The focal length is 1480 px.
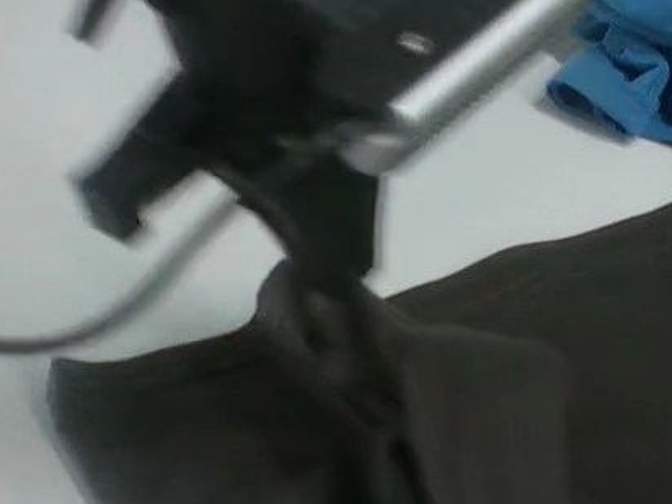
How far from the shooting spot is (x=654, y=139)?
74.5cm

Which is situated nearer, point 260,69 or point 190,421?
point 260,69

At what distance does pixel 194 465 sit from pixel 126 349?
79 mm

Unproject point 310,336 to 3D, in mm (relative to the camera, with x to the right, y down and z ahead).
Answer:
(-10, 34, 588)

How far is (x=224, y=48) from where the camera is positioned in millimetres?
427

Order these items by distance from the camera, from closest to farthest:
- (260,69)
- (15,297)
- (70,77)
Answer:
(260,69) → (15,297) → (70,77)

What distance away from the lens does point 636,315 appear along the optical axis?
2.072 feet

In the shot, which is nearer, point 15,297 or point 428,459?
point 428,459

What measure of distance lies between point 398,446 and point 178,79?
18.3 cm

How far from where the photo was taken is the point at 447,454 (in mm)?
554

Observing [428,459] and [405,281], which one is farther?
[405,281]

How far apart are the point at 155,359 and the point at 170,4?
0.696 feet

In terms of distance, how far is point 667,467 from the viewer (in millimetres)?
560

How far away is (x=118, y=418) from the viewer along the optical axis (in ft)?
1.892

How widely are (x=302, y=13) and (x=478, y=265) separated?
0.889 ft

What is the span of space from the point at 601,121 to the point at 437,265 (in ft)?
0.488

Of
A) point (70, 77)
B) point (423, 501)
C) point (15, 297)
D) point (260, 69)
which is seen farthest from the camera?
point (70, 77)

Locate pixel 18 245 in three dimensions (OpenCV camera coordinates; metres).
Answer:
(-0.143, -0.002, 0.675)

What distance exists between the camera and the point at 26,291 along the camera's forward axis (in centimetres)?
64.8

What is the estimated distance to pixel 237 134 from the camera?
1.463 feet

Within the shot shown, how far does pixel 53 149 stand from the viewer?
0.738m

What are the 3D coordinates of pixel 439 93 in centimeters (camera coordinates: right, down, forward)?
(2.6, -4.0, 38.1)

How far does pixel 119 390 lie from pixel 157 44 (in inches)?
11.28
